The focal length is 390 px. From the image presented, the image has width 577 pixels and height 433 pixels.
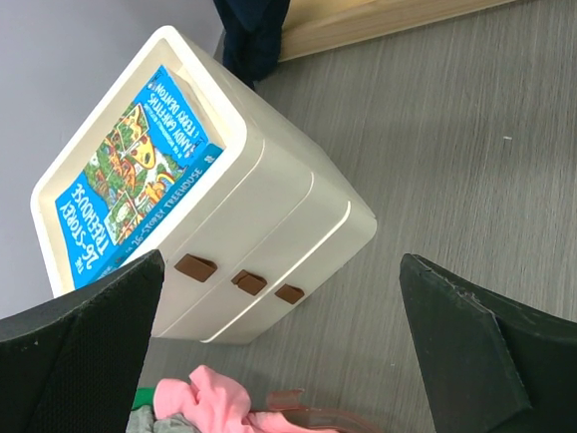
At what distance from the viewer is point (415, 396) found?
1.346 ft

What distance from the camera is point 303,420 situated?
1.214 feet

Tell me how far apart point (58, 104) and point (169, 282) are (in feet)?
1.467

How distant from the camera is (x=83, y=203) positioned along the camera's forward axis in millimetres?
404

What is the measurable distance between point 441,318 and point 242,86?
0.385 meters

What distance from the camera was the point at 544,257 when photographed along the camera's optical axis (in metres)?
0.379

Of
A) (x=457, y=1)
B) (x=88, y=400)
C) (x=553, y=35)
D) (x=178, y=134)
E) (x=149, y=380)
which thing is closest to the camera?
(x=88, y=400)

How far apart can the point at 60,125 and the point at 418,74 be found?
570 mm

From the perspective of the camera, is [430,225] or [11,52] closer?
[430,225]

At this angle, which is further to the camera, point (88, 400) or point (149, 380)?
point (149, 380)

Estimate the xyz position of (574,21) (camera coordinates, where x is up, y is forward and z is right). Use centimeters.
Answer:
(22.0, 42.9, 32.3)

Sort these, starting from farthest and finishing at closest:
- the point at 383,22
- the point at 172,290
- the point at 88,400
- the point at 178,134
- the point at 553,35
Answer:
the point at 383,22 → the point at 553,35 → the point at 172,290 → the point at 178,134 → the point at 88,400

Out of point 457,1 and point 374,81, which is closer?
point 457,1

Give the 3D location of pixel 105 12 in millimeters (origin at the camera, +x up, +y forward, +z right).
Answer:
(361, 686, -324)

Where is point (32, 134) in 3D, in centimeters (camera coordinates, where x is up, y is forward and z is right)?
(13.0, 61.8, -40.5)

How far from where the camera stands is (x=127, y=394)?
11.5 centimetres

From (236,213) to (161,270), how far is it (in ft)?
0.673

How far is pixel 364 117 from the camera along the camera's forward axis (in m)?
0.560

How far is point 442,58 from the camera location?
513 mm

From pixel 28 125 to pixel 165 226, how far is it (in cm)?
43.7

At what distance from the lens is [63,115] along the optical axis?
649mm

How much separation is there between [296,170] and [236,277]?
0.137 metres

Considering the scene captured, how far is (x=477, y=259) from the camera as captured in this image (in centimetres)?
41.4
